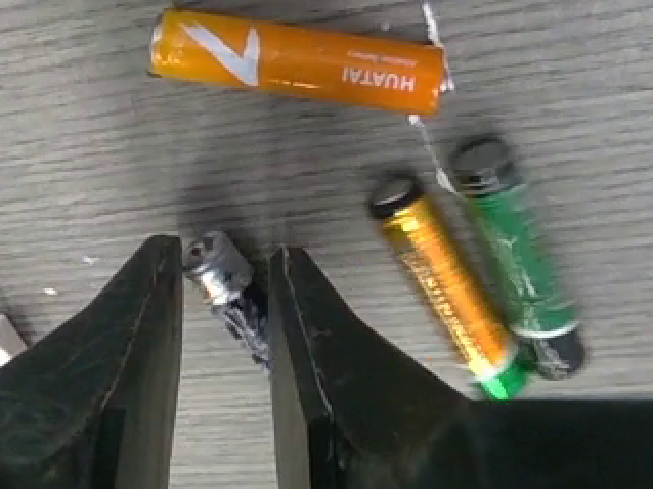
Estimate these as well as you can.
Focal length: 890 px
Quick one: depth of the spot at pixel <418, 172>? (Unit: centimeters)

Estimated at 14.5 cm.

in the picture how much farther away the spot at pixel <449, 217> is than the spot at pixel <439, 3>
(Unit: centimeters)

Roughly 2.0 cm.

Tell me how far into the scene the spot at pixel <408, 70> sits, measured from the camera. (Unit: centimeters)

12.5 cm.

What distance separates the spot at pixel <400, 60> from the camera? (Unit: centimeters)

Approximately 12.6 cm.

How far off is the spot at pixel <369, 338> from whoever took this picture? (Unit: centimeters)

I'd estimate 10.2 cm.

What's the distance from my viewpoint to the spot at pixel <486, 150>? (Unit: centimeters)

14.1 cm.

